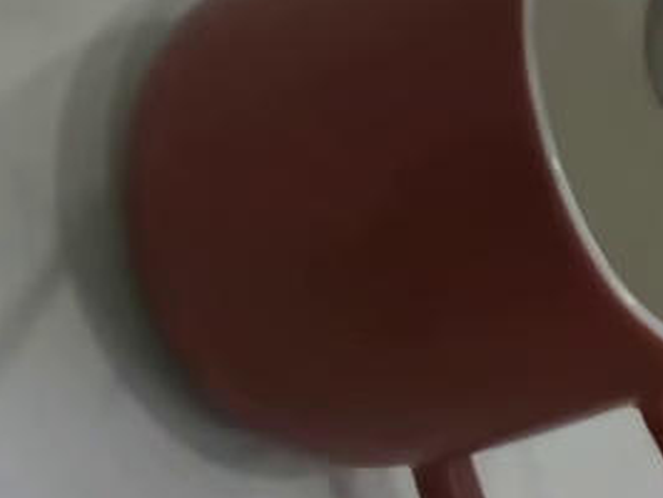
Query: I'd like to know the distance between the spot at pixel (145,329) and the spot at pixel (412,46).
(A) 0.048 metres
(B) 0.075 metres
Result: (B) 0.075 metres
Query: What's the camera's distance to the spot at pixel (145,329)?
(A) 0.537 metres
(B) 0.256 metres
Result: (B) 0.256 metres
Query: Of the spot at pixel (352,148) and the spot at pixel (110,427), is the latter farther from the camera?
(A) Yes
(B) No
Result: (A) Yes
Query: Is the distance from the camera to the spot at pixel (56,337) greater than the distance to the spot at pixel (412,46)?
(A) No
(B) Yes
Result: (B) Yes
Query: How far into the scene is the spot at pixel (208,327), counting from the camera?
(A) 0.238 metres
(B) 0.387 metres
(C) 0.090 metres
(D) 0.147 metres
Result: (A) 0.238 metres
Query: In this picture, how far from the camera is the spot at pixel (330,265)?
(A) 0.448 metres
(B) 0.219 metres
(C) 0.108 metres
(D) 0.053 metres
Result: (B) 0.219 metres
